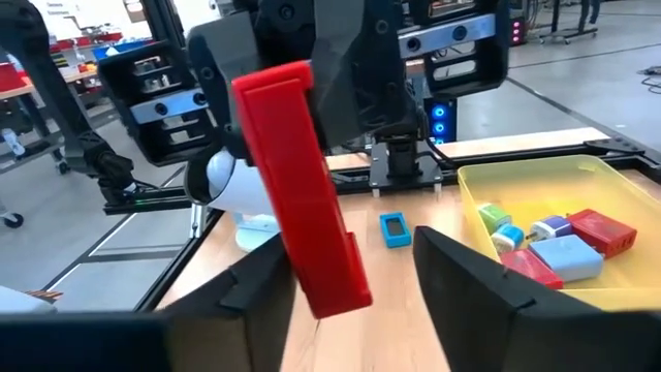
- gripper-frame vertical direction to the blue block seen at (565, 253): Down.
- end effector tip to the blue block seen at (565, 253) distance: 36.0 centimeters.
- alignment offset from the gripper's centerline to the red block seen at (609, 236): Right by 30.8 centimeters, down by 13.2 centimeters.
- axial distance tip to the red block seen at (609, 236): 23.8 centimeters.
